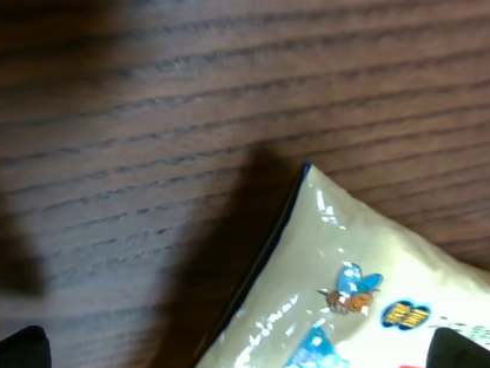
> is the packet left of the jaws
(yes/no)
No.
